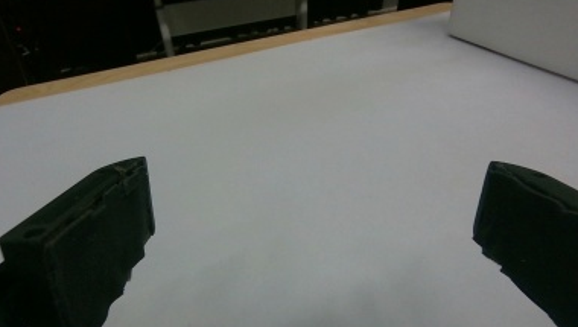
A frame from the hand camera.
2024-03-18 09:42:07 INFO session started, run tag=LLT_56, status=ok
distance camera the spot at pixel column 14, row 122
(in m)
0.302

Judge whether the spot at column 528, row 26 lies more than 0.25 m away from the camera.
Yes

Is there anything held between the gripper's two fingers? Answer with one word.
No

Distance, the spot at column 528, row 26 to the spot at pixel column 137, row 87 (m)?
0.439

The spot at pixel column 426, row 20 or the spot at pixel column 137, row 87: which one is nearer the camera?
spot at pixel column 137, row 87

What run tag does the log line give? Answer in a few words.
LLT_56

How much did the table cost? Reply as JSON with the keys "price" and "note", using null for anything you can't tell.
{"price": null, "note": "The photo doesn't show what the table cost."}

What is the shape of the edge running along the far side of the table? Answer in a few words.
Mostly a straight line

